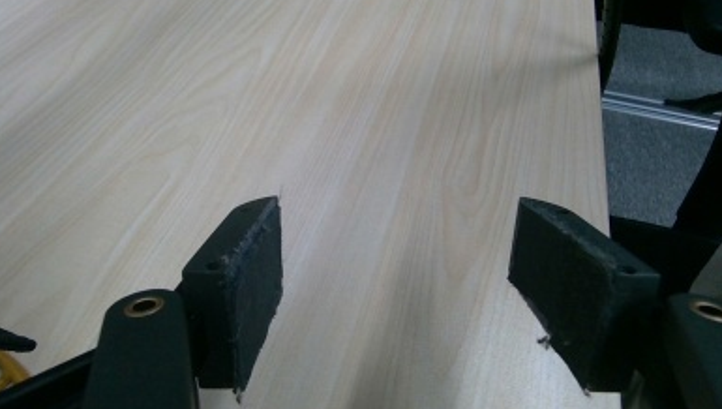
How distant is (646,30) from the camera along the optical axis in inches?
60.42

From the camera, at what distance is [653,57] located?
1433 millimetres

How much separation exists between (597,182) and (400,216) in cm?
11.1

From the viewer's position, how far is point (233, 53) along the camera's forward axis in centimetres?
29.3

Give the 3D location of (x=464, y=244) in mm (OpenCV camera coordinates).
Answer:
(50, 20, 199)

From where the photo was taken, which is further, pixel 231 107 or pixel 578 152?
pixel 231 107

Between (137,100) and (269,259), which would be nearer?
(269,259)

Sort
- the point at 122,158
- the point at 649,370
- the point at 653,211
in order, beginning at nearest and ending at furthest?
1. the point at 649,370
2. the point at 122,158
3. the point at 653,211

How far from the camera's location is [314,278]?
0.188 metres

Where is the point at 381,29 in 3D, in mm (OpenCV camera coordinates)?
(16, -135, 312)

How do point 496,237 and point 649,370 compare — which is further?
point 496,237

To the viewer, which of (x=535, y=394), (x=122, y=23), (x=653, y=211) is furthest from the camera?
(x=653, y=211)

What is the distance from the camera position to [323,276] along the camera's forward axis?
0.189m

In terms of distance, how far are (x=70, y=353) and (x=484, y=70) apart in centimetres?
28.2

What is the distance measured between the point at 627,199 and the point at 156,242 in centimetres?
117.2

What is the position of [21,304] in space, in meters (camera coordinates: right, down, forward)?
(-0.151, 0.045, 0.180)

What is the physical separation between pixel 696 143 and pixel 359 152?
1372mm

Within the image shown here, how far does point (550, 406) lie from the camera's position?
15.6 cm

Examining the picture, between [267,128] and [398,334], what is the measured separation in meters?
0.145

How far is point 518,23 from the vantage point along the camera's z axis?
0.318 m

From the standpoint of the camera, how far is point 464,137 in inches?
9.55

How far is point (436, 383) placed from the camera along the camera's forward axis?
0.161 meters

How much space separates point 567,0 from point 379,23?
6.41 inches
